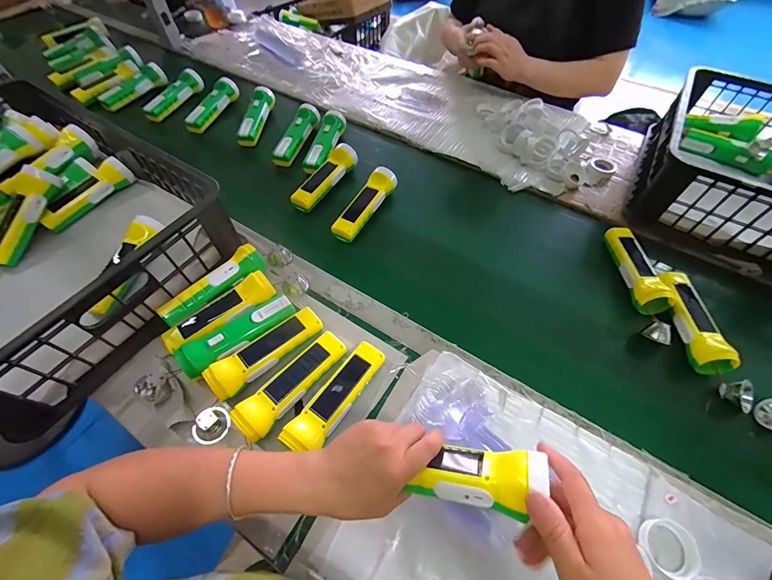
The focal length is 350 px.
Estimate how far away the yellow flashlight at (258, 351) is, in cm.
48.0
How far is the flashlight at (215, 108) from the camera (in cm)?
85.0
